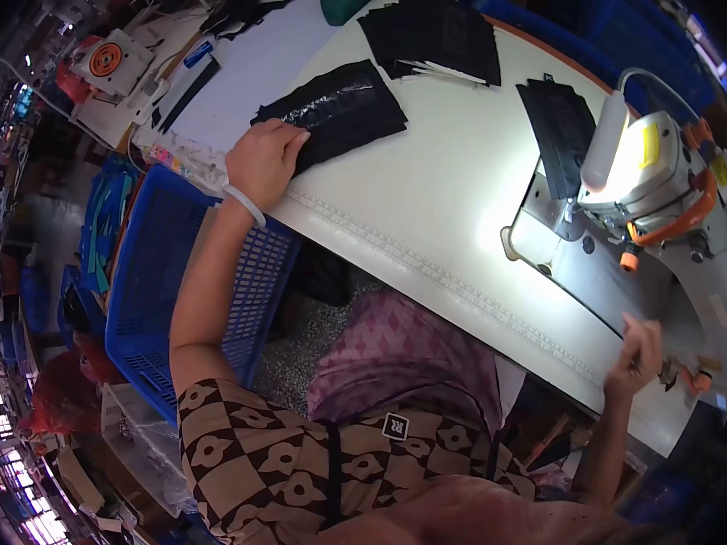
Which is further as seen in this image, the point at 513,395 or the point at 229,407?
the point at 513,395

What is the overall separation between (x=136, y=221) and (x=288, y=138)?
2.146 ft

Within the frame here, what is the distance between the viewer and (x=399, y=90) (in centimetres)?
33.4

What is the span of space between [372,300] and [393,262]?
0.803 ft

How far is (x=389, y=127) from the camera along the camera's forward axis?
32.4 centimetres

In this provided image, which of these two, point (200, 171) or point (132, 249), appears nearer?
point (200, 171)

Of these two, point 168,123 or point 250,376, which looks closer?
point 168,123

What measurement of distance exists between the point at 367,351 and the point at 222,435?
13.63 inches

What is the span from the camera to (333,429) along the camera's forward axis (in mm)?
246

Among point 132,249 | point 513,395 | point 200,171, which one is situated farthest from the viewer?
point 132,249

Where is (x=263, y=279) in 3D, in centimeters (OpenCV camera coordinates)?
(-25.2, 1.8, 67.9)

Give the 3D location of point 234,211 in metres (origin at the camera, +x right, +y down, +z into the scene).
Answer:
(-0.144, -0.069, 0.284)

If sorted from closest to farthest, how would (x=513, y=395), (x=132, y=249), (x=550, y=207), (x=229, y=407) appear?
(x=229, y=407)
(x=550, y=207)
(x=513, y=395)
(x=132, y=249)

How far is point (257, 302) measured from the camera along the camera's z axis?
69.0 cm

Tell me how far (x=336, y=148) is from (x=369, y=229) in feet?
0.380

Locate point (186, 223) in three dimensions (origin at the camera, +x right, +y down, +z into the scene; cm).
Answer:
(-62.0, -17.3, 83.0)

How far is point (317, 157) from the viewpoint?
0.341 m

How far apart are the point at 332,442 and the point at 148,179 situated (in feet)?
2.619

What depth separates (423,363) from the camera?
18.68 inches

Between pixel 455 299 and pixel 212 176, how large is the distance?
42.8cm

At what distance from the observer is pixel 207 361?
302mm

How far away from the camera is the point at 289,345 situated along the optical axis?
3.730 feet

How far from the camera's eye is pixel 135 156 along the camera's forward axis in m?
0.590
